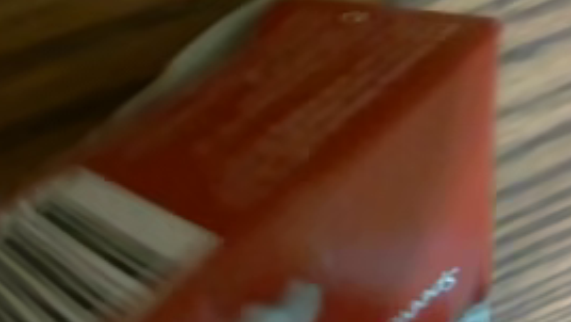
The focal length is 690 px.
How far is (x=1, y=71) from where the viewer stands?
7.5 cm

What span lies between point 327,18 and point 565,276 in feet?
0.24

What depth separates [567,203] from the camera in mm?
118

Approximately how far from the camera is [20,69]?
7.5 centimetres

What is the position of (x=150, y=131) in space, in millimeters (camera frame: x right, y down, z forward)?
(-16, -3, 78)

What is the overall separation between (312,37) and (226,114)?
0.01m

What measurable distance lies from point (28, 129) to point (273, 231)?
0.113 ft

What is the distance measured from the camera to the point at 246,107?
77 millimetres

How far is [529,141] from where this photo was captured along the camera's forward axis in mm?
108

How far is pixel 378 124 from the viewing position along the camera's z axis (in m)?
0.07

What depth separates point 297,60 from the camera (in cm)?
8.0

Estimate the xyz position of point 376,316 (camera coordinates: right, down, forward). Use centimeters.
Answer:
(0.9, 1.7, 7.7)

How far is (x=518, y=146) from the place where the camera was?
0.353 feet

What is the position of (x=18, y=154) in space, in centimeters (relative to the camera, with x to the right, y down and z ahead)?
(-3.3, -0.1, 8.1)

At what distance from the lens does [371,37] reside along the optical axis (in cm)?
8.2
